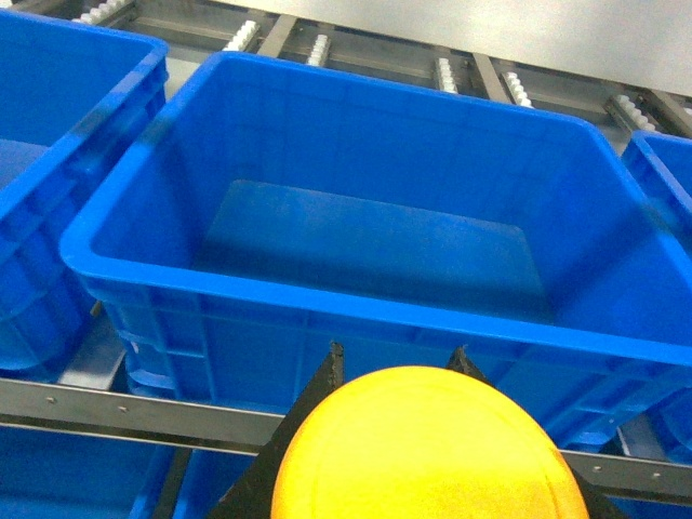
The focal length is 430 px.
larger camera distance the surface at [254, 313] or the surface at [40, 398] - The surface at [40, 398]
larger camera distance the surface at [564, 362] or the surface at [628, 167] - The surface at [628, 167]
the surface at [362, 463] z-depth - 2.6 inches
